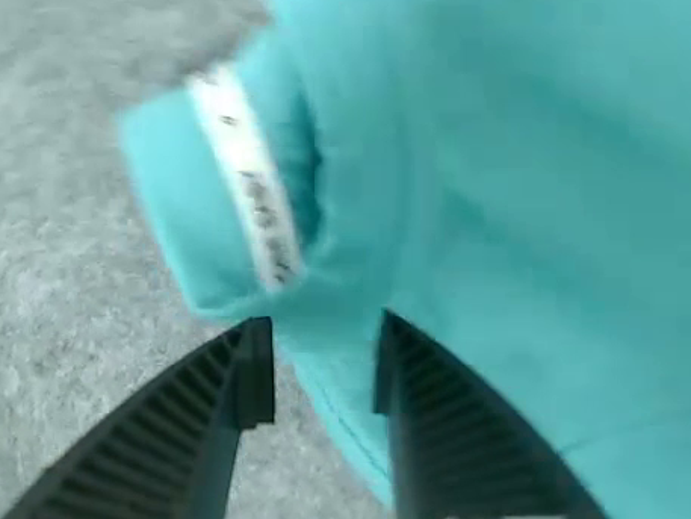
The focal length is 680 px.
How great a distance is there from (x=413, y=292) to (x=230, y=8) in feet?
0.29

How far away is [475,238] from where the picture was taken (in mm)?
147

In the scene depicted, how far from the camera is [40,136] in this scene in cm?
18.8

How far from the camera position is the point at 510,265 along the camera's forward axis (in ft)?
0.47

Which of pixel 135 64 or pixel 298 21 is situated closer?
pixel 298 21

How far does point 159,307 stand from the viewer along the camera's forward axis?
7.22 inches

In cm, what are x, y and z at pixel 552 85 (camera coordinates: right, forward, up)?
(4.4, 14.6, 3.7)

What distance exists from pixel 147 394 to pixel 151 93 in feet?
0.33

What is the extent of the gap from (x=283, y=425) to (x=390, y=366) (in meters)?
0.07

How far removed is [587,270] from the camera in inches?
5.65

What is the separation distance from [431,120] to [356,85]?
0.060 ft

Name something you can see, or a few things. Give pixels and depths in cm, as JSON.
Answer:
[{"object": "white tape strip", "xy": [247, 180], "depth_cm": 14.5}]

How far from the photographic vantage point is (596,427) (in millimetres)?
144

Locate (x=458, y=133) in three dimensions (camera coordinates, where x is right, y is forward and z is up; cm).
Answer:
(2.5, 14.9, 2.7)

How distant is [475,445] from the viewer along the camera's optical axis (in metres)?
0.10

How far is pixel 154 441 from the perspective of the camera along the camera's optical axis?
97mm

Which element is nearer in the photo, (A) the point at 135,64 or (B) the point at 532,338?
(B) the point at 532,338
